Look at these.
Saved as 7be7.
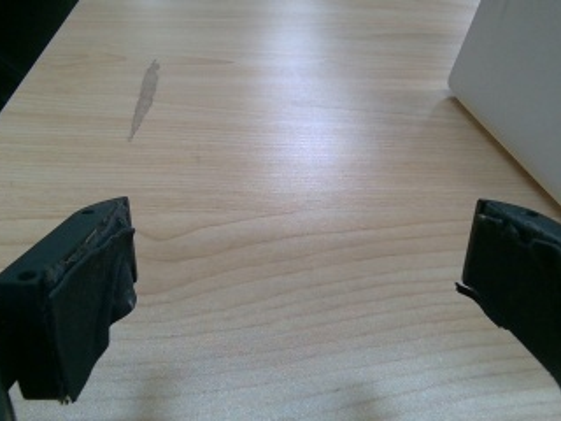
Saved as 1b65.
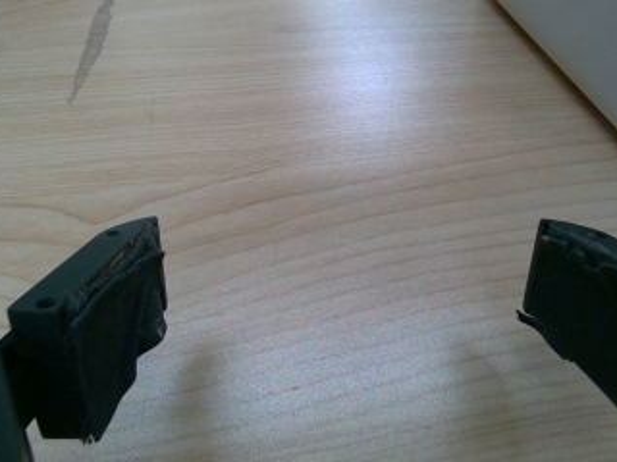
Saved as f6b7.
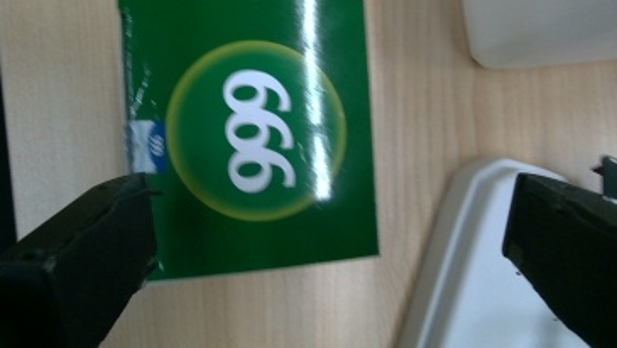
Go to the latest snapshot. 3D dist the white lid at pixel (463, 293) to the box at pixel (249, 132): 14 cm
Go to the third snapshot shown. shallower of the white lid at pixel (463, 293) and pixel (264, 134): Pixel (264, 134)
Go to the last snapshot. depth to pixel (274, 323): 19 cm
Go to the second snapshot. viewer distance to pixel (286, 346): 11 cm
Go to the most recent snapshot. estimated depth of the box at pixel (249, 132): 11 cm
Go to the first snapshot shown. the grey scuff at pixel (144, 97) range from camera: 22 cm
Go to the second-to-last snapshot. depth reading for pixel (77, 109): 17 cm
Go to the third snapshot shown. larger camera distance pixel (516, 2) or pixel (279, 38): Pixel (516, 2)
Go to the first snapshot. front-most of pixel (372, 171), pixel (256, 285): Pixel (256, 285)
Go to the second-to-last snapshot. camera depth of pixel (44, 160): 15 cm
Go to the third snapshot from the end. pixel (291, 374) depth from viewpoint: 12 cm
